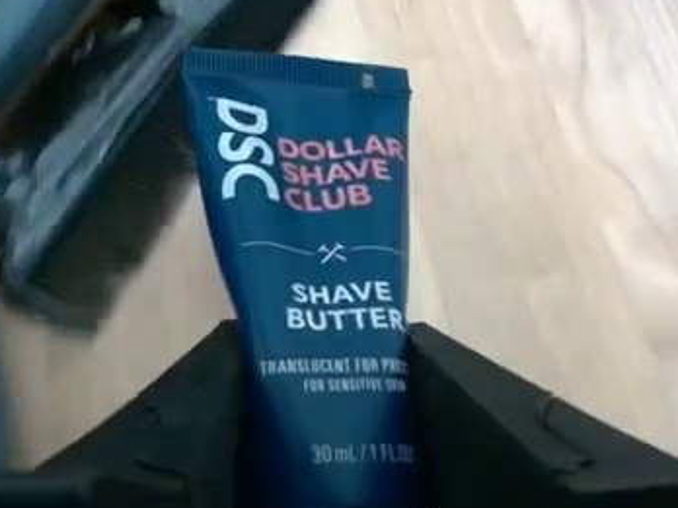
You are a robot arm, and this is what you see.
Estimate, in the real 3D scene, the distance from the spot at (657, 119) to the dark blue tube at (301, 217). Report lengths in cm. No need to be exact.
It's about 14 centimeters.
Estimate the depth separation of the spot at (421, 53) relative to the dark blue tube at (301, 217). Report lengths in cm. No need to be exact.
My estimate is 9 centimeters.
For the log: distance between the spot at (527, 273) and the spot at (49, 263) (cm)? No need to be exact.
~12 centimeters
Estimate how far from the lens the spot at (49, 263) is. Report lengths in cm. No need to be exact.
The depth is 15 centimeters.
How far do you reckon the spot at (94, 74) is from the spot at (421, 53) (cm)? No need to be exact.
That's roughly 9 centimeters.
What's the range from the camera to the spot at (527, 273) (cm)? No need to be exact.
That's 17 centimeters.
